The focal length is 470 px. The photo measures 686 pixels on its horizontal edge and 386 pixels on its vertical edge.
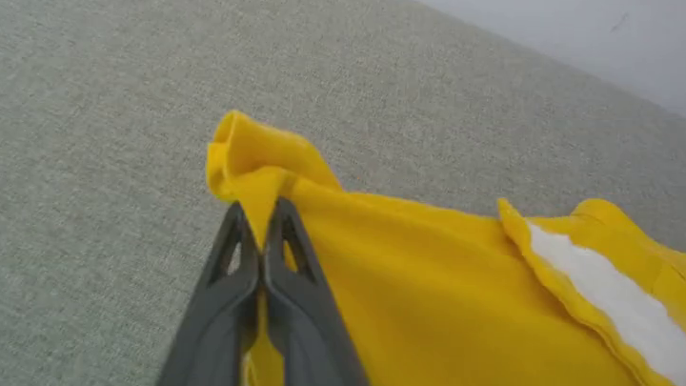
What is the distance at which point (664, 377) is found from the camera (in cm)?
19.6

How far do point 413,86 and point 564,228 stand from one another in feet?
0.36

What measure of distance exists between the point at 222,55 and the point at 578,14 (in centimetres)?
37.1

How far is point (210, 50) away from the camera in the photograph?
0.25 meters

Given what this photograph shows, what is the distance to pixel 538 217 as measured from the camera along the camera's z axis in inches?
9.70

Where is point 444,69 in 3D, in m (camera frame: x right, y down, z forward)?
(0.065, -0.079, 0.306)

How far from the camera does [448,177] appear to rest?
24.3 cm

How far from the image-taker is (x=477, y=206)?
0.24 meters

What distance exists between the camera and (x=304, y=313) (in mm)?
76

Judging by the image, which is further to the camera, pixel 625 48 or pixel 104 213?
pixel 625 48

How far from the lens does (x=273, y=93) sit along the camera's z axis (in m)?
0.24

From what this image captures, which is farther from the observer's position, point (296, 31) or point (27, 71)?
point (296, 31)

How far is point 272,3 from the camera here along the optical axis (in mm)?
296

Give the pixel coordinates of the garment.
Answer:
(528, 346)

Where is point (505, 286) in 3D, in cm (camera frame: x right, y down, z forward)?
(6.2, 3.6, 19.7)

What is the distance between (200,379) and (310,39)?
0.25m

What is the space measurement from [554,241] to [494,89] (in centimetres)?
12.7

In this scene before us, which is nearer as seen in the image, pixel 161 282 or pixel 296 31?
pixel 161 282
